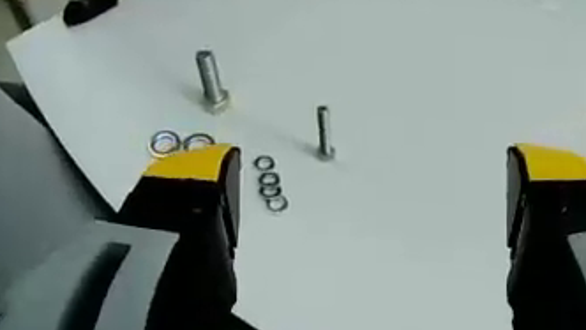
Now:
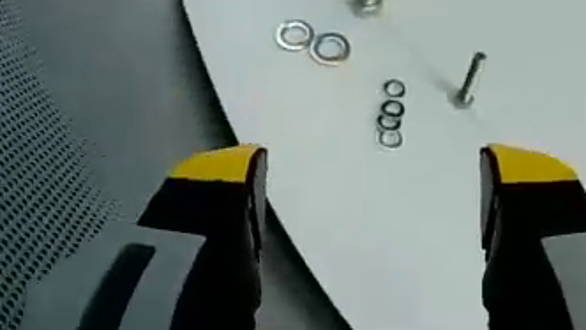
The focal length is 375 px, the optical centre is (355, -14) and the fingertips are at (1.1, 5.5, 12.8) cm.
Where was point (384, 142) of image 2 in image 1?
[273, 207]
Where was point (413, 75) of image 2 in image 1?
[276, 147]
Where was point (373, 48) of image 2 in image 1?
[234, 136]
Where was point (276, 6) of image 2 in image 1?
[139, 123]
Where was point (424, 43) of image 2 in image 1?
[275, 118]
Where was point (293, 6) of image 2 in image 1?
[154, 119]
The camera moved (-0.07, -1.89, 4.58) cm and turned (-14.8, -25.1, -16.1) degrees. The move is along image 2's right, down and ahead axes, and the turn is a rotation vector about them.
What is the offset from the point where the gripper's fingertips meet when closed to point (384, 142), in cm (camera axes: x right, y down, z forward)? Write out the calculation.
Same point in image 1: (273, 207)
Lens distortion: too large to triangulate
Estimated depth ~ 26.7 cm
Right of the camera ~ 2.2 cm
Down from the camera ~ 11.8 cm
Offset = (right, down, depth) - fingertips = (2.2, 11.8, 26.7) - (1.1, 5.5, 12.8) = (1.1, 6.3, 13.9) cm
Is that point where the fingertips would close? no
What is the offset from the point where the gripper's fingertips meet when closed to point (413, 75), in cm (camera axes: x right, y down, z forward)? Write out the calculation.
Same point in image 1: (276, 147)
Lens distortion: too large to triangulate
Estimated depth ~ 31.5 cm
Right of the camera ~ 5.0 cm
Down from the camera ~ 7.6 cm
Offset = (right, down, depth) - fingertips = (5.0, 7.6, 31.5) - (1.1, 5.5, 12.8) = (3.9, 2.1, 18.7) cm
Is that point where the fingertips would close? no
